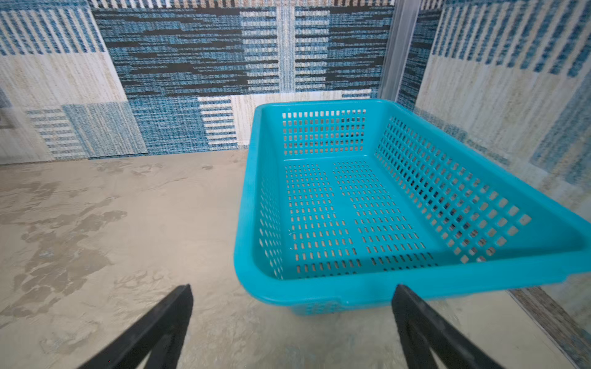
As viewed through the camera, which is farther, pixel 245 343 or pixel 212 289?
pixel 212 289

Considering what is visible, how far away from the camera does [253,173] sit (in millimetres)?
209

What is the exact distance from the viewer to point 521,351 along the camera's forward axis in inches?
7.16

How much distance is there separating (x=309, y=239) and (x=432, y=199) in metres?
0.17

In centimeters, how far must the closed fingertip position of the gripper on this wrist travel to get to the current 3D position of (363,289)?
4.8

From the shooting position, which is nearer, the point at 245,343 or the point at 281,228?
the point at 245,343

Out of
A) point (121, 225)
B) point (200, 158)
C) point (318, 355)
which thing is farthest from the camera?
point (200, 158)

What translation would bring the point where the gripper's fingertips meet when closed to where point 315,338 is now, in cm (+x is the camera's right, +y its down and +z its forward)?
(2.2, 8.4, 9.7)

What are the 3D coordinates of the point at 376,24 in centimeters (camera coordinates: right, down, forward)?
(17.1, -29.8, 41.8)

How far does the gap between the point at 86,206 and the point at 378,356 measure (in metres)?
0.45

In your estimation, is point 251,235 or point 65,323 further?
point 65,323

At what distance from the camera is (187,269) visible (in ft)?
0.81

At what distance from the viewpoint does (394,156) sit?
36.1 cm

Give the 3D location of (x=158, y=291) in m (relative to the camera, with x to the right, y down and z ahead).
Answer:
(-0.146, 0.112, 0.226)

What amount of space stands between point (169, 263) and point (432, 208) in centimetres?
34.3

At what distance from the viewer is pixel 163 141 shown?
488mm

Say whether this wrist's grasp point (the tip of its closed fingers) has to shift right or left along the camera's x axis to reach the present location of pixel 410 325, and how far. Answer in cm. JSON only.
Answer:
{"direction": "right", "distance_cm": 4.8}

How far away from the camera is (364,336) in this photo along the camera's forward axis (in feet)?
0.63

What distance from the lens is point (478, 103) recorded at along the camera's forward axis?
0.29m

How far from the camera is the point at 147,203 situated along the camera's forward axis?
1.109 feet

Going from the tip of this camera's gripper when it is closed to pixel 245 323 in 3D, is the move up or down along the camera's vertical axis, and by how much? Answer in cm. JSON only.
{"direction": "down", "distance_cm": 7.7}

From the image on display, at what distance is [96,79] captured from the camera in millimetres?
410

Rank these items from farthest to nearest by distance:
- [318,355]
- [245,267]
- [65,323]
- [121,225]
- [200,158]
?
1. [200,158]
2. [121,225]
3. [65,323]
4. [318,355]
5. [245,267]

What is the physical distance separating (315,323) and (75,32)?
1.913ft

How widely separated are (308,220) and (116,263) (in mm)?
245

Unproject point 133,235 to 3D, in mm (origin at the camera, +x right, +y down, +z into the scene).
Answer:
(-219, 69, 287)

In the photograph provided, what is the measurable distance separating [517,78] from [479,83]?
0.151ft
